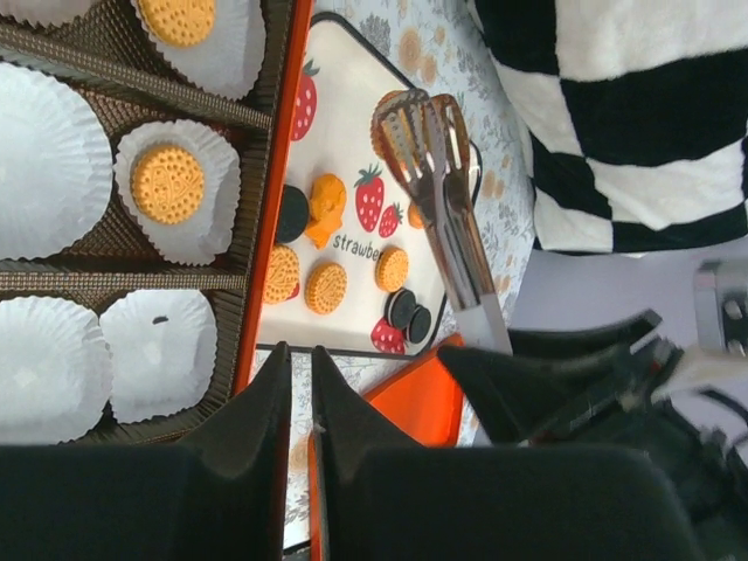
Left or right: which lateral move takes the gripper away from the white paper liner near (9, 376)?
right
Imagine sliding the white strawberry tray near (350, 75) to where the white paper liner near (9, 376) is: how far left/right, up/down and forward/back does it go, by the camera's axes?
20.1 centimetres left / 23.0 centimetres down / 14.9 centimetres back
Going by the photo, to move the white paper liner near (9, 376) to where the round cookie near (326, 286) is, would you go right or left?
right
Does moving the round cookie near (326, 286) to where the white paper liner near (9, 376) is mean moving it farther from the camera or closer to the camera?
closer
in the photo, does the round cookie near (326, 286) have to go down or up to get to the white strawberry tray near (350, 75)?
up
